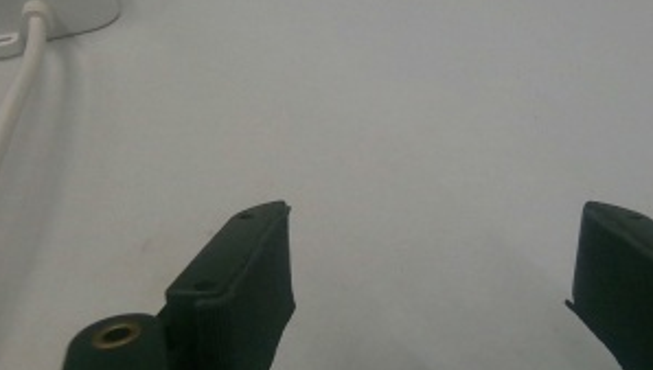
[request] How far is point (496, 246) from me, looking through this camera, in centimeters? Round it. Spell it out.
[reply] Sixteen centimetres.
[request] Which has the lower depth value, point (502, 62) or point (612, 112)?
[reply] Point (612, 112).
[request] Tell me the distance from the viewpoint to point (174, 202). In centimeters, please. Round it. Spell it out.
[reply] Nineteen centimetres.
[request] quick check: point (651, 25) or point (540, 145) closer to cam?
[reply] Point (540, 145).
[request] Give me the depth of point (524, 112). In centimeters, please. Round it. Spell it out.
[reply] Twenty-one centimetres.
